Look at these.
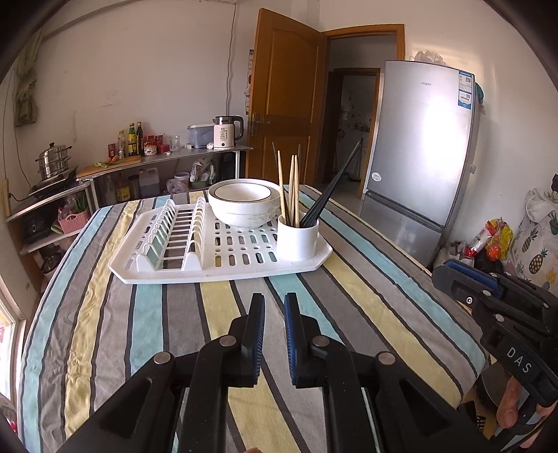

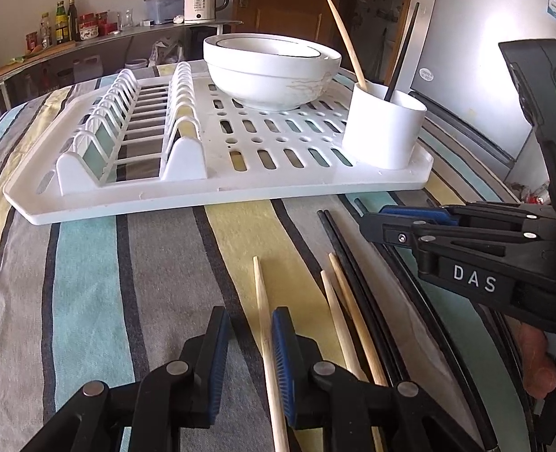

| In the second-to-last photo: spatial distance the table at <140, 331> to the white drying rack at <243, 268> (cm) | 18.1 |
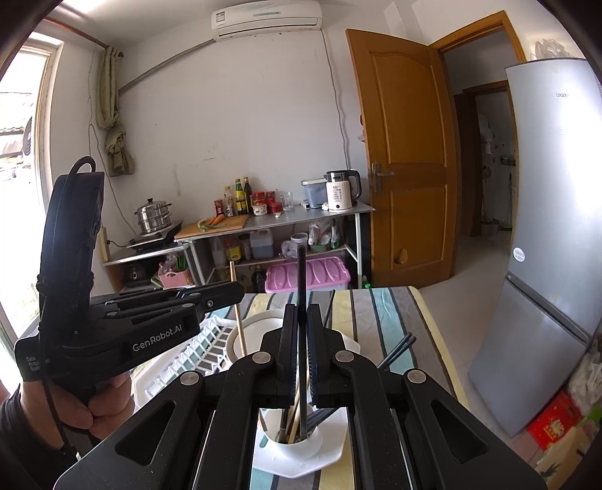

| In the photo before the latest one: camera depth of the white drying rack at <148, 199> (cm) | 15.6 |
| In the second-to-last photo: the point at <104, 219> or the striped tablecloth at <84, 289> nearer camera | striped tablecloth at <84, 289> |
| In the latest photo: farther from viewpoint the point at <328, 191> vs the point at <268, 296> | point at <328, 191> |
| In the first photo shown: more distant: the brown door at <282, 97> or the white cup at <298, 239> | brown door |
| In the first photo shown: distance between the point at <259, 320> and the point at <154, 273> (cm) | 26.7 |
